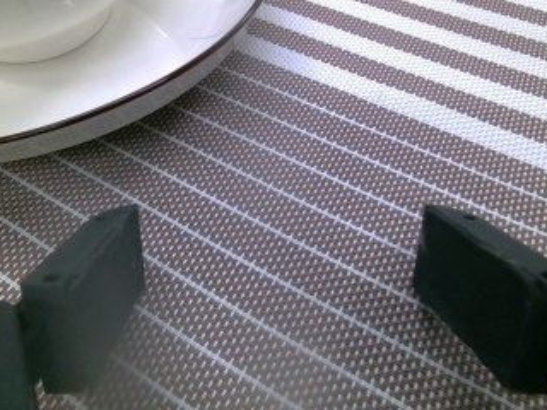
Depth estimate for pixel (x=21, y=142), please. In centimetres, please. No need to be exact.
approx. 8cm
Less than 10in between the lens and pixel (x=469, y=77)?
yes
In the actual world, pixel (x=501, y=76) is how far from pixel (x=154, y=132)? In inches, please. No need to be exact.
approx. 5in
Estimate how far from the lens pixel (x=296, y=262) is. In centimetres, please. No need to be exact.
approx. 11cm
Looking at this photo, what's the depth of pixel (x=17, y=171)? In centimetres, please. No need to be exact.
approx. 12cm
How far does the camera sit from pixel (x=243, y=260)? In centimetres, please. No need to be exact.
approx. 11cm
